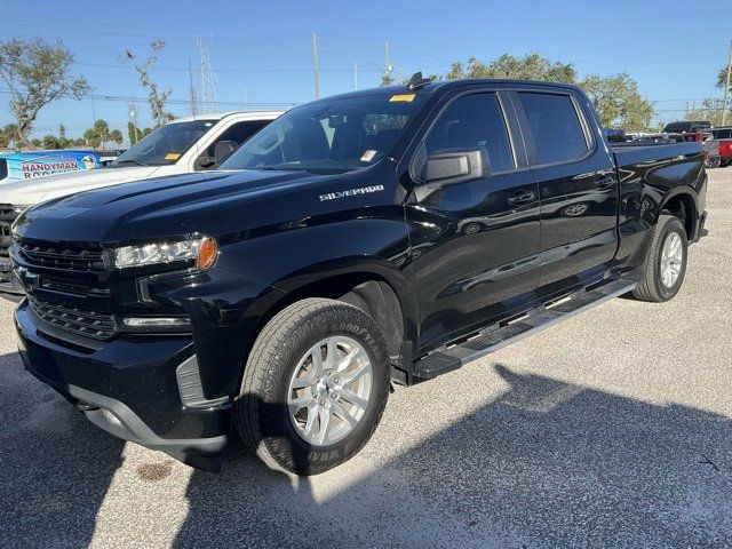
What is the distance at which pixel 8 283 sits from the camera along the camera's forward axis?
17.9 ft

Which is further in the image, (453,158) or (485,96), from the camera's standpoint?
(485,96)

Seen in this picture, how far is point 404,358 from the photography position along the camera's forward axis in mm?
3342

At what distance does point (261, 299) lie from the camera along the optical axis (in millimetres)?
2646

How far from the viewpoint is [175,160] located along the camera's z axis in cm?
677

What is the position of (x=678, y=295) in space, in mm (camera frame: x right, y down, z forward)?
(3193, 216, 6059)

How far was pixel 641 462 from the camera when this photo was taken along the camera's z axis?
2.99 metres

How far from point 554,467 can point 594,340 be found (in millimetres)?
2089

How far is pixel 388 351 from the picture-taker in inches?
125

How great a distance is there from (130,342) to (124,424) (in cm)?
36

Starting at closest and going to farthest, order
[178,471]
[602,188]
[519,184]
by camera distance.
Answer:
1. [178,471]
2. [519,184]
3. [602,188]

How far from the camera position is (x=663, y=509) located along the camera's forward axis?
2.61 metres

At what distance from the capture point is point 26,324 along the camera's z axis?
313 cm

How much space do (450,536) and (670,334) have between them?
330 cm

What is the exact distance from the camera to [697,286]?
20.9 ft

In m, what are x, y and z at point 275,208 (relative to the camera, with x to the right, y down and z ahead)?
(-0.42, -0.31, 2.77)

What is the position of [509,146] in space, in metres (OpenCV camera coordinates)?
(0.96, -0.85, 3.96)

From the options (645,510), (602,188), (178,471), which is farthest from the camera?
(602,188)

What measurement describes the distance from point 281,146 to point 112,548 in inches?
102

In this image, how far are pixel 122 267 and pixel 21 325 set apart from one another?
1.07m

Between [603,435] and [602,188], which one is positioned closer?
[603,435]

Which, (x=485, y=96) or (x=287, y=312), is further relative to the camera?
(x=485, y=96)

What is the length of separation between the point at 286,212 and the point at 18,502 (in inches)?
74.5
